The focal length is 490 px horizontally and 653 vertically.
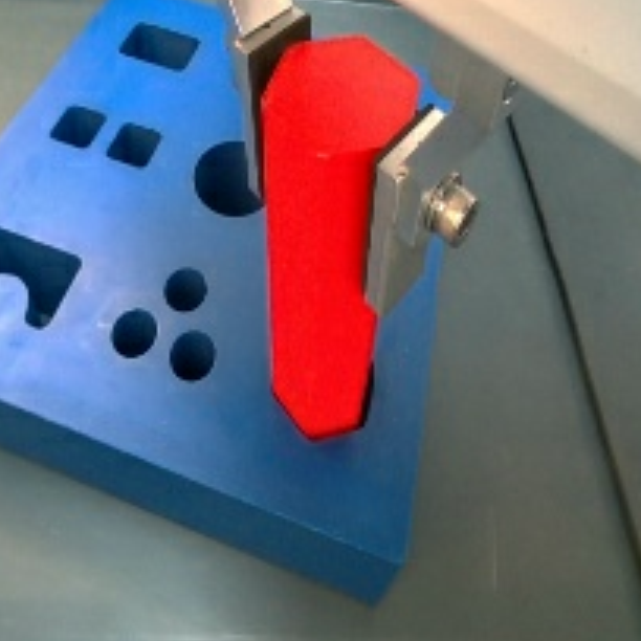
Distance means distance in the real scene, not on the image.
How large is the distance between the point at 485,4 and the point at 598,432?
0.24 metres

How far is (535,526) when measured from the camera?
0.777 ft

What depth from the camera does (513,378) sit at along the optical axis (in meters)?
0.27

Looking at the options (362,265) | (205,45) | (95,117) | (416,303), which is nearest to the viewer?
(362,265)

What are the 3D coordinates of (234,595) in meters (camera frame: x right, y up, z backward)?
(-0.037, -0.089, -0.209)

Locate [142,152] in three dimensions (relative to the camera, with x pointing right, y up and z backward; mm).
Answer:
(-98, 70, -267)

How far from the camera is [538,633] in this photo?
21.5cm

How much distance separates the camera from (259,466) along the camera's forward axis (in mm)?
183

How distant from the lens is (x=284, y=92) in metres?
0.12

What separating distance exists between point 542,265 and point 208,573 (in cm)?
24.2

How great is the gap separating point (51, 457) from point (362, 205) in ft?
0.55

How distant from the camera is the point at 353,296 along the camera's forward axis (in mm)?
143

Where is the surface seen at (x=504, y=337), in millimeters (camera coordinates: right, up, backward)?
(106, -7, -286)

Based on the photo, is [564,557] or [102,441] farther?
[564,557]

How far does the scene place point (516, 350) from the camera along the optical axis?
283 millimetres

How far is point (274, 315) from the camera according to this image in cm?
16.5

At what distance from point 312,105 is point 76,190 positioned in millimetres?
166

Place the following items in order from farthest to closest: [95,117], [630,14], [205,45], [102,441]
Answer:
[205,45]
[95,117]
[102,441]
[630,14]

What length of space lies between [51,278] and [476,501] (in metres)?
0.22

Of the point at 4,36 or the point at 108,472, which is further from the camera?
the point at 4,36

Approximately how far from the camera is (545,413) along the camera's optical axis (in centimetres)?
26.6

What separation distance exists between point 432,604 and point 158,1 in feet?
1.02

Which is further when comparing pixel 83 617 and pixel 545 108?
pixel 545 108
